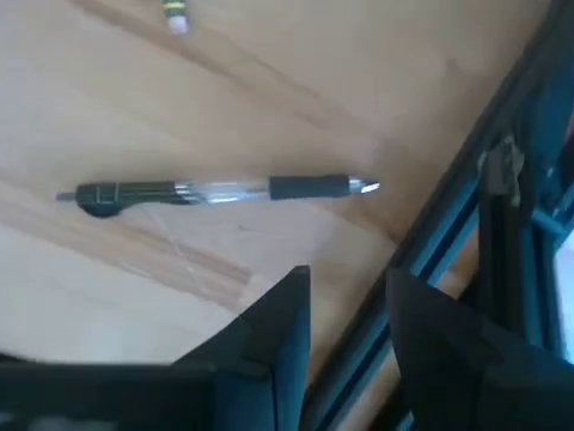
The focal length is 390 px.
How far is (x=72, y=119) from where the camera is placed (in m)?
0.17

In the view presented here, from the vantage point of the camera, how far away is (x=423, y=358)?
2.85 inches

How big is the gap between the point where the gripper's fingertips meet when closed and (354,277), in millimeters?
113

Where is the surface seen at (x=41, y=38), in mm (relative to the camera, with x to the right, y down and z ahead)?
(-99, -71, 161)

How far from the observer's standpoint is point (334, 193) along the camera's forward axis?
193 mm

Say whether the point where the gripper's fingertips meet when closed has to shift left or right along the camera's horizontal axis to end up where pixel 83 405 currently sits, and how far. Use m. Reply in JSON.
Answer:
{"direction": "left", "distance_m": 0.036}

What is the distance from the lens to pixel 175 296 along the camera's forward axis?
0.21m

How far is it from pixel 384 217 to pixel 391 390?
0.10m

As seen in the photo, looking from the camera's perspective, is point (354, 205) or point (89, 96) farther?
point (354, 205)

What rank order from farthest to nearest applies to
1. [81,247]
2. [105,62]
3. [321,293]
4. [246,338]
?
[321,293] > [81,247] > [105,62] > [246,338]

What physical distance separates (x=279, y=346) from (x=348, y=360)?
162mm

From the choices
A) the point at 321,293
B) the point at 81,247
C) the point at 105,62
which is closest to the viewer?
the point at 105,62

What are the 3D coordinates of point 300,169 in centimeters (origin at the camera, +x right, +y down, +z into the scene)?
(0.7, -2.3, 19.3)

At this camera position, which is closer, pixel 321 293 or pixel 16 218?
pixel 16 218

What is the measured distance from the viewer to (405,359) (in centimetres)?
8.2

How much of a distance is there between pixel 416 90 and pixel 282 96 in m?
0.07

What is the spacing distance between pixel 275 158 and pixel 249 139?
1.5 cm

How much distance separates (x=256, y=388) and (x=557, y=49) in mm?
193

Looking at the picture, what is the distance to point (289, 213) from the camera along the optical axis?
0.20m

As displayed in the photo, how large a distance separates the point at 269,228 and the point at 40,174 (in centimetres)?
10.7

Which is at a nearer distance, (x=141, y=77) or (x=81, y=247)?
(x=141, y=77)

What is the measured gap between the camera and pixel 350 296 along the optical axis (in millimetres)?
222

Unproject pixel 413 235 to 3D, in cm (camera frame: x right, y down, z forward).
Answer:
(6.8, 1.1, 20.4)

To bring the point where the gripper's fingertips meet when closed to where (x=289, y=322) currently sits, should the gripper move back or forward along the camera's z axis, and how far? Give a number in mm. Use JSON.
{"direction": "back", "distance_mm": 39}

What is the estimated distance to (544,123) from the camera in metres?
0.16

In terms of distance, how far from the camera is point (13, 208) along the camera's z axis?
0.18 m

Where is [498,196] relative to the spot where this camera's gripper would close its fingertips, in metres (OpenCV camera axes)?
(0.069, -0.026, 0.045)
